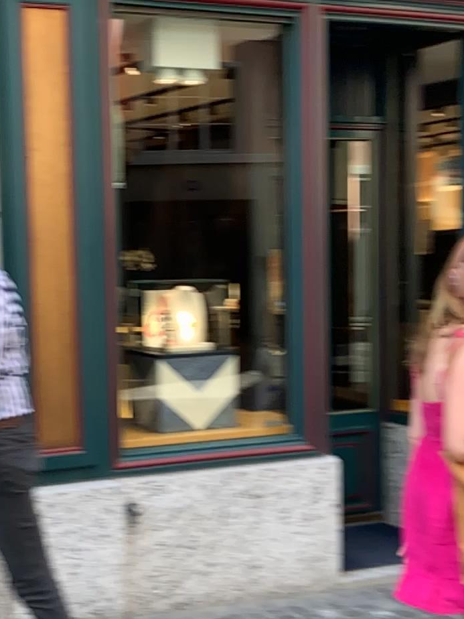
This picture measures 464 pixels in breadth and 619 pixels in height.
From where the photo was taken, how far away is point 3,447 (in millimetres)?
3140

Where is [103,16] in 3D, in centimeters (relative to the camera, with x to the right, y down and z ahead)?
(-56, -127, 463)

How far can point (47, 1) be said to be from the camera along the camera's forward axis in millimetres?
4407

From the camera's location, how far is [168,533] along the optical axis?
4.75 m

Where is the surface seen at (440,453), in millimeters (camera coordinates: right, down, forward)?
(537, 373, 2842)

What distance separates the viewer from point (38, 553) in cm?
329

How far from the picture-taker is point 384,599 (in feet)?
16.4

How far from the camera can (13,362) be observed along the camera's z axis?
3.12 m

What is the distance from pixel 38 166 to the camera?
14.5ft

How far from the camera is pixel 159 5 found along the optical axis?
482 centimetres

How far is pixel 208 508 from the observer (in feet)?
15.9
